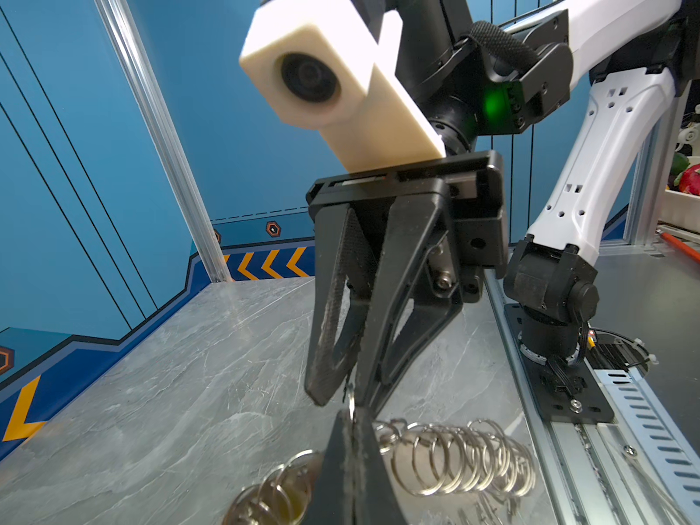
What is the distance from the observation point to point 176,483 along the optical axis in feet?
1.151

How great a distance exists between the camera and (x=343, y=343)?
0.138 meters

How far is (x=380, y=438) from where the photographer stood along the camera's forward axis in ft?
0.465

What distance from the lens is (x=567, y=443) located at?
30.5 cm

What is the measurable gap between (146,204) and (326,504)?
831 mm

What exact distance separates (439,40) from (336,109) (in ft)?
0.343

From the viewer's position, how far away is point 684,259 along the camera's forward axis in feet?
1.681

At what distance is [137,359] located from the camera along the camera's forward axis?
586mm

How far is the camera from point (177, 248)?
2.588ft

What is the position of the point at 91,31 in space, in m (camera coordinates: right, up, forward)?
(-0.540, 0.451, 0.608)

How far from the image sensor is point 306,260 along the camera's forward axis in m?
0.819

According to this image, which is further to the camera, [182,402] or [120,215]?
[120,215]

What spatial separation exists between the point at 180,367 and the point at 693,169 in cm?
107.0

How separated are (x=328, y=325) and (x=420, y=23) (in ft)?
0.503

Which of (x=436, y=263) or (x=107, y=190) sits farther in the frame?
(x=107, y=190)

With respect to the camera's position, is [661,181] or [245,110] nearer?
[661,181]

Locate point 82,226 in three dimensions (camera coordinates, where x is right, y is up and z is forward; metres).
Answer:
(-0.529, 0.067, 0.582)

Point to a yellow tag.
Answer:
(289, 495)
